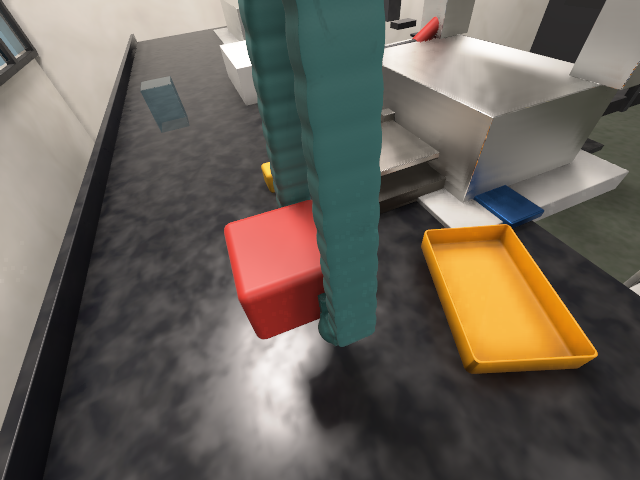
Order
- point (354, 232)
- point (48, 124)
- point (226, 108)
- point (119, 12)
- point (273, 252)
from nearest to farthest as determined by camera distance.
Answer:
1. point (354, 232)
2. point (273, 252)
3. point (226, 108)
4. point (48, 124)
5. point (119, 12)

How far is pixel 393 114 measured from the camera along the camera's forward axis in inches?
25.96

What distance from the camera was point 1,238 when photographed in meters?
1.32

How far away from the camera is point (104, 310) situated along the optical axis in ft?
1.54

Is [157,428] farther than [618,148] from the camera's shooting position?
No

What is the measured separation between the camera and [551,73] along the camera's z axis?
21.00 inches

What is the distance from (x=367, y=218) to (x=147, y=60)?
202.0cm

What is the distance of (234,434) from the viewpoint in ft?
1.10

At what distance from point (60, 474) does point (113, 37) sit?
2.98 meters

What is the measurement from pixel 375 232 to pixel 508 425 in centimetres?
31.9

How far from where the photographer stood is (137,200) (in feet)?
2.22

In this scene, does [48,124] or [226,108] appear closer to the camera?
[226,108]

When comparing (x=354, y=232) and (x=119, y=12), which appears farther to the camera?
(x=119, y=12)

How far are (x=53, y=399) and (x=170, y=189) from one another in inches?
18.39

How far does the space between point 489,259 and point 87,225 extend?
770 mm

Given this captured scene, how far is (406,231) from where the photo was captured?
0.53 m

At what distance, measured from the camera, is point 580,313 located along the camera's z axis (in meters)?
0.40

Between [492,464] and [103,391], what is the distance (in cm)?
48.0

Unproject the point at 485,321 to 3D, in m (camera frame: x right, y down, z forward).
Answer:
(0.233, 0.115, 0.399)

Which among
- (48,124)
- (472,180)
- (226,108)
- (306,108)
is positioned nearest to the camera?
(306,108)

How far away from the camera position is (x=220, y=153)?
799mm

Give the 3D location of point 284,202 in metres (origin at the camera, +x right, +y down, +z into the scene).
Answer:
(-0.034, -0.036, 0.275)

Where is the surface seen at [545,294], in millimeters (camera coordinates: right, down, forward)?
(316, 76, 397)
